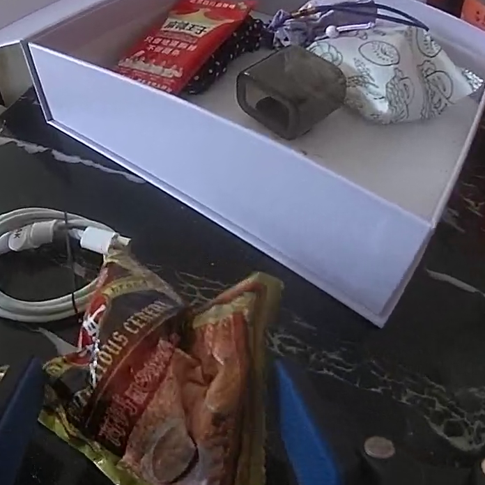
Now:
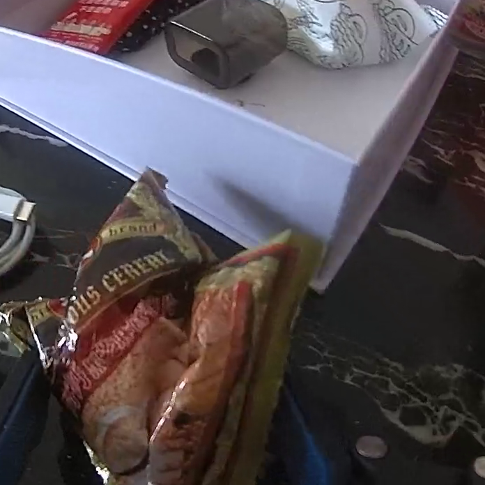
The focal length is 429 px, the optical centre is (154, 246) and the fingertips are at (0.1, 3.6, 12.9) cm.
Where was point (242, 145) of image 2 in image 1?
[321, 197]
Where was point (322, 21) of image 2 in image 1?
[378, 83]
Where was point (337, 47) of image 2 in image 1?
[390, 108]
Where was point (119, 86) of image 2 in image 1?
[197, 128]
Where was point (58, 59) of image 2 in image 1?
[135, 96]
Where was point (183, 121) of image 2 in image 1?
[261, 168]
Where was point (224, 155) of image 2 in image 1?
[303, 204]
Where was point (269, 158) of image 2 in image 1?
[349, 213]
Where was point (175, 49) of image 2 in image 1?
[244, 97]
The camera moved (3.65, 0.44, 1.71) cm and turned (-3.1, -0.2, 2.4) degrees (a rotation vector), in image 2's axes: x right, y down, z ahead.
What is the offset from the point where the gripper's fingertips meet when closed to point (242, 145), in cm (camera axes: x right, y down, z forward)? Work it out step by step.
Match in image 1: (321, 197)
Lens distortion: too large to triangulate
Depth ≈ 11.9 cm
Right of the camera = (x - centre x) × depth / focal length = (242 - 154) × 11.9 / 429 = 2.4 cm
Down from the camera = (y - centre y) × depth / focal length = (145 - 246) × 11.9 / 429 = -2.8 cm
Offset = (right, down, depth) - fingertips = (2.4, -2.8, 11.9) - (0.1, 3.6, 12.9) = (2.3, -6.4, -1.0) cm
If I closed now, would that point be between the fingertips? no
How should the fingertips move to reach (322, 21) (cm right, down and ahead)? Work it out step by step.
Match in image 1: (378, 83)
Lens distortion: too large to triangulate
Depth ≈ 17.4 cm
Right of the camera ≈ 8.1 cm
Down from the camera ≈ -10.8 cm
Offset = (right, down, depth) - fingertips = (8.1, -10.8, 17.4) - (0.1, 3.6, 12.9) = (8.0, -14.4, 4.5) cm
If I closed now, would that point be between the fingertips? no
